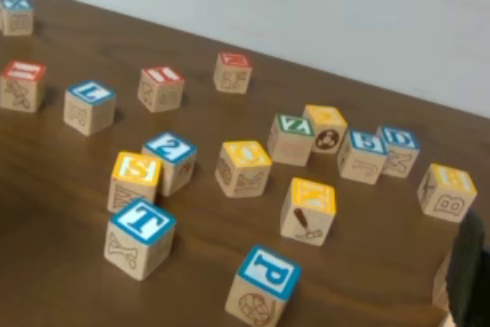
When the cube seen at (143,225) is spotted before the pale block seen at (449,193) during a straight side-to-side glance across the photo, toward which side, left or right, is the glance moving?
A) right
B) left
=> A
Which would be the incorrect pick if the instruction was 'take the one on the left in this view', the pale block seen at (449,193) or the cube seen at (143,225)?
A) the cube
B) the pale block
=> B
